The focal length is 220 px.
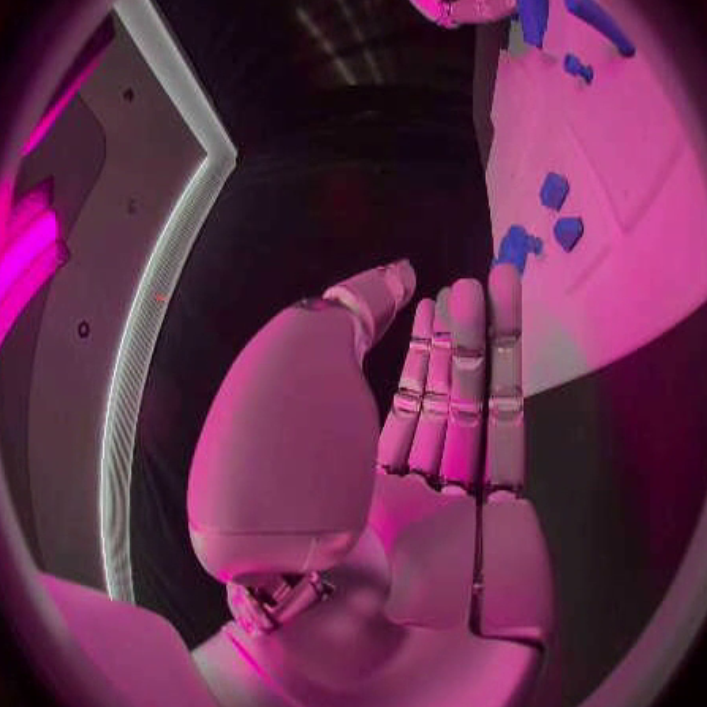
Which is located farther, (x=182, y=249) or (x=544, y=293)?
(x=182, y=249)

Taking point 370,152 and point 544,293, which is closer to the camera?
point 544,293

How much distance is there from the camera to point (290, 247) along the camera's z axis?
1060 millimetres

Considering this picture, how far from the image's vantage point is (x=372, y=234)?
94.9 centimetres

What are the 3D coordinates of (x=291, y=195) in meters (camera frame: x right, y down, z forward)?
(-0.393, -0.791, 1.168)

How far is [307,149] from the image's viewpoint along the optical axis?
1.254 meters

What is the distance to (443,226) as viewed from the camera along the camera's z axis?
866 millimetres

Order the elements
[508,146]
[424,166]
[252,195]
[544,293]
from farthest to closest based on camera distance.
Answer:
[252,195] > [424,166] > [508,146] > [544,293]

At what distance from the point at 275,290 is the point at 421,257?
2.325 feet

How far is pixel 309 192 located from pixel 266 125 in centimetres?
102.7

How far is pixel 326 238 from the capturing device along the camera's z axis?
101.1cm

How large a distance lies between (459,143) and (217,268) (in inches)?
63.70

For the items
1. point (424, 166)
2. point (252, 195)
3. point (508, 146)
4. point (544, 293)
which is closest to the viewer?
point (544, 293)

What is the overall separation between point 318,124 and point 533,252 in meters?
1.841

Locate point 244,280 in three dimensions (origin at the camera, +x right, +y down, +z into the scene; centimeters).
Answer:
(-62.0, -32.6, 109.4)

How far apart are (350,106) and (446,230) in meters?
1.140

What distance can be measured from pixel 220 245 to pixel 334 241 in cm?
88.2

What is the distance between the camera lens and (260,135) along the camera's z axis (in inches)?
58.15

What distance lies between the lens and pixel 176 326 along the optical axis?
119.9cm

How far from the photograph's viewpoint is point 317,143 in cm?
124.0

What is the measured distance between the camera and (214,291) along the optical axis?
1149 mm

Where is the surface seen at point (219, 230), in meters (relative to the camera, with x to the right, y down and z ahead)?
(-1.007, -0.726, 1.307)
